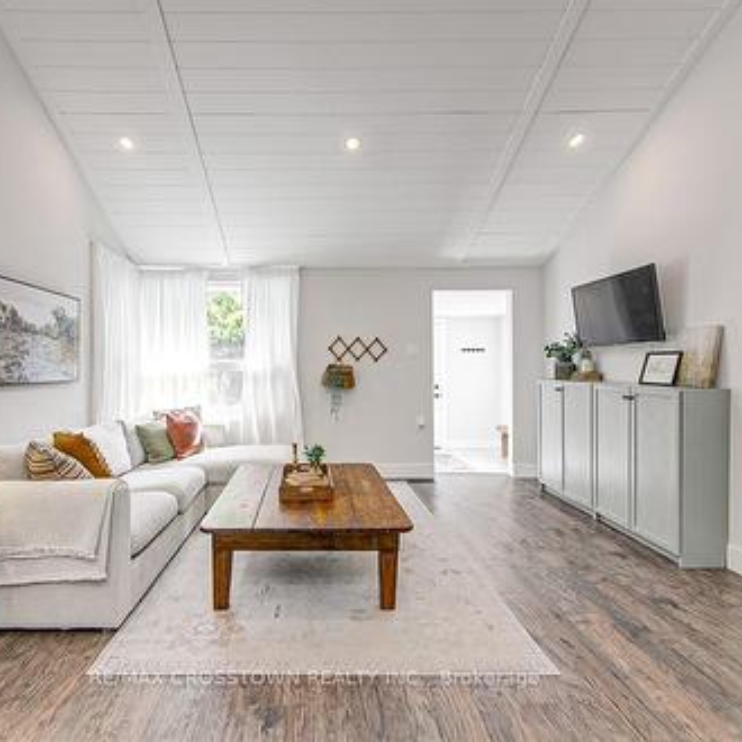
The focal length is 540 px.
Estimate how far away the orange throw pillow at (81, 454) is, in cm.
333.8
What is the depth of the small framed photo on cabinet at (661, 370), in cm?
386.1
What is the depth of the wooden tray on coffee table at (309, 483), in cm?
315.0
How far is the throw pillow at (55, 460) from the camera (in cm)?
289.8
